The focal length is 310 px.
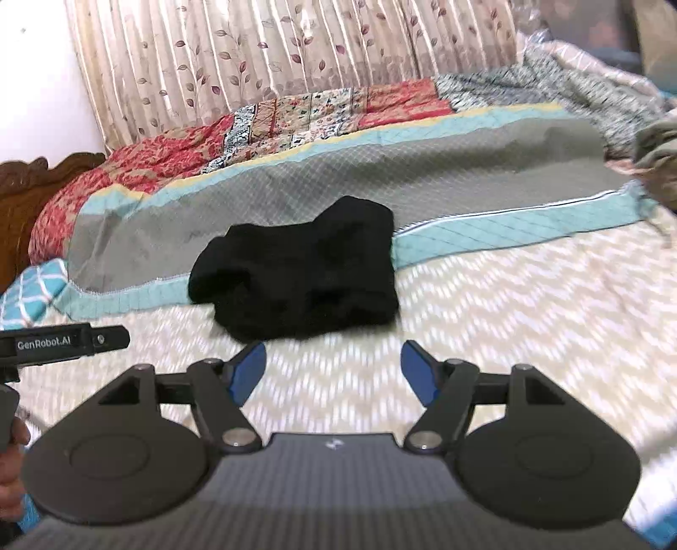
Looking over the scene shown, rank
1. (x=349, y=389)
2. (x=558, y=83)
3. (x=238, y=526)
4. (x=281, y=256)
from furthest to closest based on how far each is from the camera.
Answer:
(x=558, y=83) > (x=281, y=256) > (x=349, y=389) > (x=238, y=526)

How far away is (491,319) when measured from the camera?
11.03 inches

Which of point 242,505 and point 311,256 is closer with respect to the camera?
point 242,505

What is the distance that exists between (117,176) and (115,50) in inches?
31.01

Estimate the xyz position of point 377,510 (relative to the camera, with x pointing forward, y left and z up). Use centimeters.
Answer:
(3.8, -0.7, -3.7)

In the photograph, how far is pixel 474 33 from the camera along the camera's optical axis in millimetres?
936

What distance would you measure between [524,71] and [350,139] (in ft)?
2.407

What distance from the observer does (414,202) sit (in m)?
0.509

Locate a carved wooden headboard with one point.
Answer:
(33,186)

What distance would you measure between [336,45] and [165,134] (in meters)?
0.782

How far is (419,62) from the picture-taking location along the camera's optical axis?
1.056 m

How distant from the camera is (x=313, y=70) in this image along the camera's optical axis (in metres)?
1.101

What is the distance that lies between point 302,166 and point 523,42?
3.617 feet

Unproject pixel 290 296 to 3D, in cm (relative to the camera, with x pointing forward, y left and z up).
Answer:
(37.0, 5.0, -2.8)

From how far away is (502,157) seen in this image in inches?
19.94

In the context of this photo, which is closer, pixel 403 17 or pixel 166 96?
pixel 403 17

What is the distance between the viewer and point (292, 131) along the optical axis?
3.014 feet

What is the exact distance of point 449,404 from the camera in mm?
68
